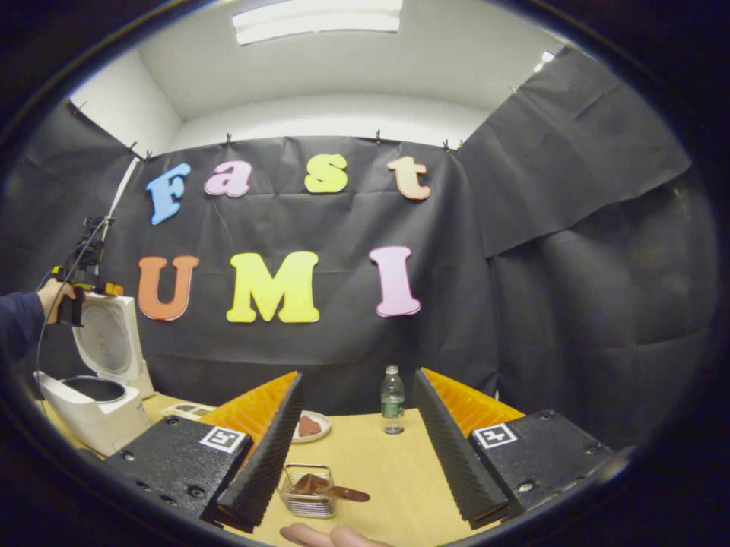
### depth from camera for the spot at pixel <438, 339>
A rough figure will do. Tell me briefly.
Along the camera's viewing axis, the spot at pixel <438, 339> is 35 in out.

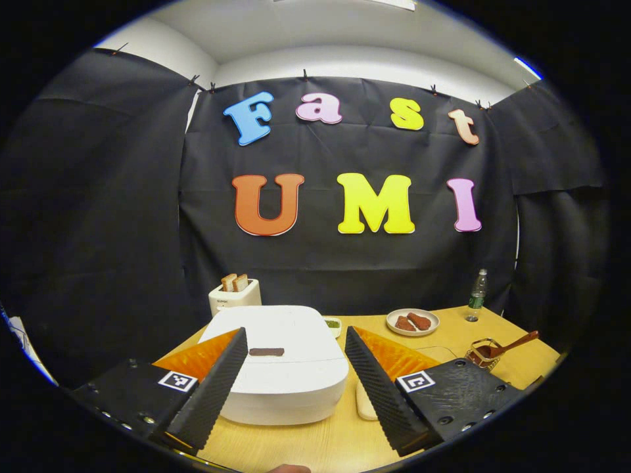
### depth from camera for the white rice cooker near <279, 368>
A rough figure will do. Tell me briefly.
Along the camera's viewing axis, the white rice cooker near <279, 368> is 8 in out.

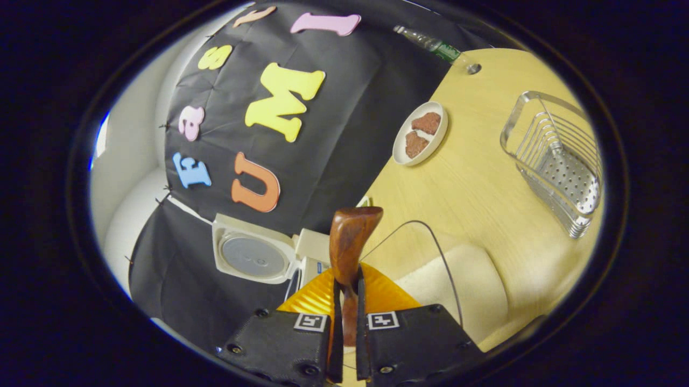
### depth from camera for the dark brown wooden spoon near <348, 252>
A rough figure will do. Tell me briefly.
Along the camera's viewing axis, the dark brown wooden spoon near <348, 252> is 4 in out.

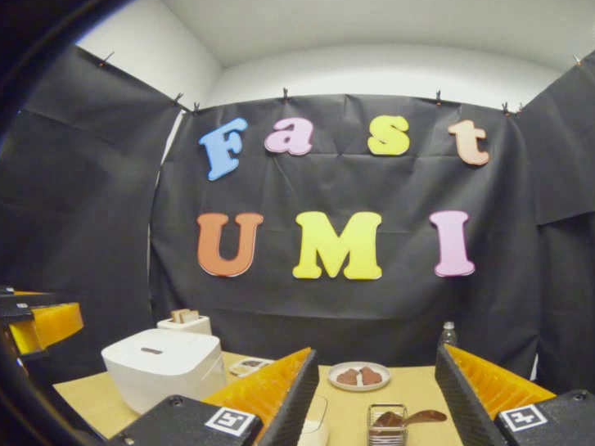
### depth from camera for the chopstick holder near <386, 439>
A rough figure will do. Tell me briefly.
Along the camera's viewing axis, the chopstick holder near <386, 439> is 11 in out.

